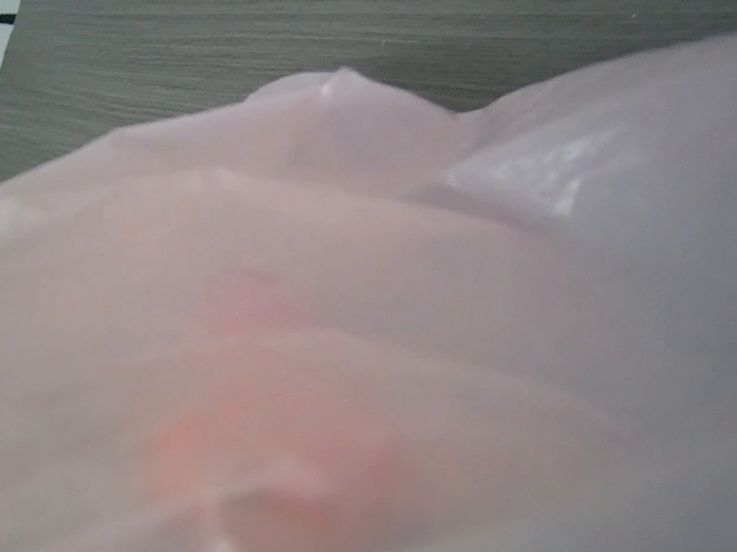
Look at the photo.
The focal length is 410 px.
- depth of the point at [213, 75]: 10.4 inches
- depth of the point at [435, 67]: 9.2 inches
- depth of the point at [305, 50]: 9.9 inches
- depth of the point at [391, 35]: 9.5 inches
- depth of the point at [104, 107]: 11.0 inches
